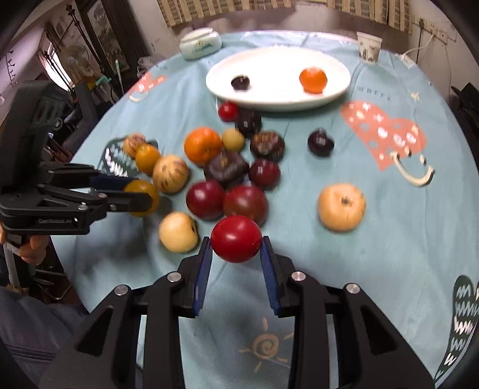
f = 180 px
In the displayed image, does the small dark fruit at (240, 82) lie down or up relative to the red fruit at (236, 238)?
up
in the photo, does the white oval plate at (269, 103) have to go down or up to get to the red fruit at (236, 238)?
down
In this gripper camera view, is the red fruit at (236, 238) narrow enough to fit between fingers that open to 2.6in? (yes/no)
yes
